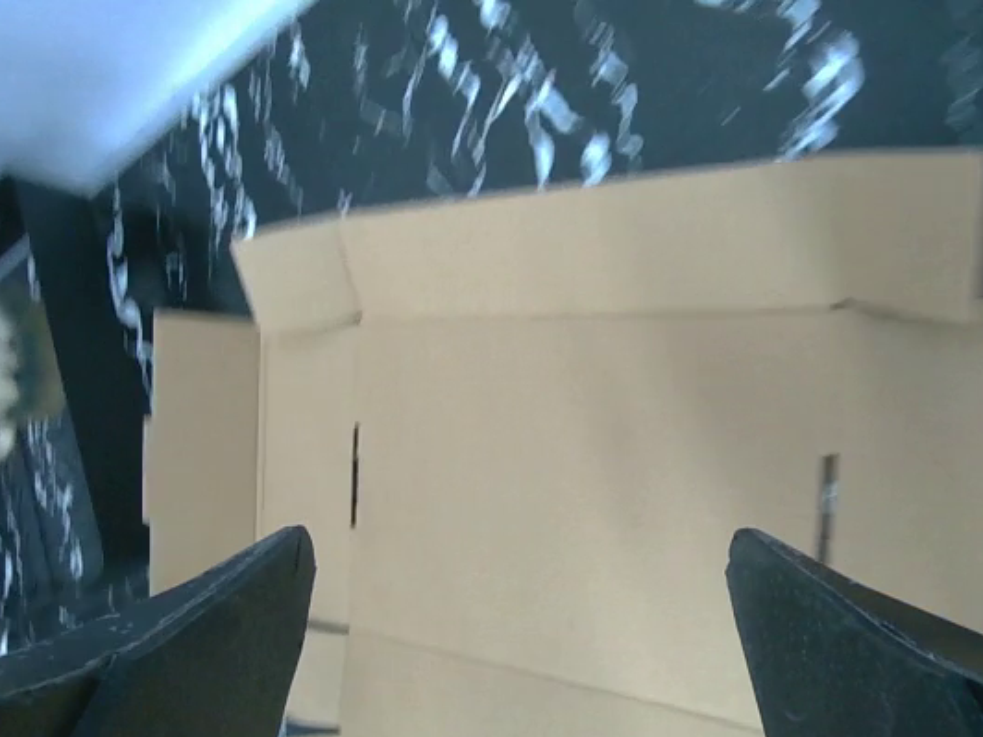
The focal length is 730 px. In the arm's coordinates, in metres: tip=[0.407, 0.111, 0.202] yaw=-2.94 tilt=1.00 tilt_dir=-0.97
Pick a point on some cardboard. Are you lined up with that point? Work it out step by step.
Cardboard: pixel (521, 405)
Where the gripper would land if lowered straight down: (748, 501)
Gap right in the image ≈ -0.111 m
Gap up in the image ≈ 0.046 m
Image right, in the arm's axes = (cos(yaw), sin(yaw)) = (cos(-2.94), sin(-2.94)) = (-0.980, -0.200)
Image up, in the arm's axes = (-sin(yaw), cos(yaw)) = (0.200, -0.980)
Move = gap right * image right + gap up * image up = -0.111 * (-0.980, -0.200) + 0.046 * (0.200, -0.980) = (0.118, -0.023) m
Goal = tip + move = (0.407, 0.111) + (0.118, -0.023) = (0.525, 0.088) m
Distance to move = sqrt(0.118^2 + (-0.023)^2) = 0.120 m
Lined up (within 0.02 m)? 0.120 >= 0.02, so no
